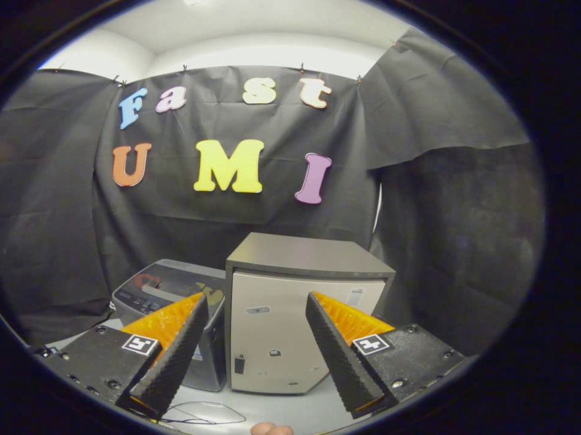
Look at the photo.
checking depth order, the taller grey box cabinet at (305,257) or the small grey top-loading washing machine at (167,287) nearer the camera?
The taller grey box cabinet
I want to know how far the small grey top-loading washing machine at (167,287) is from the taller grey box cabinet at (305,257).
Roughly 50.0 cm
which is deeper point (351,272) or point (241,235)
Point (241,235)
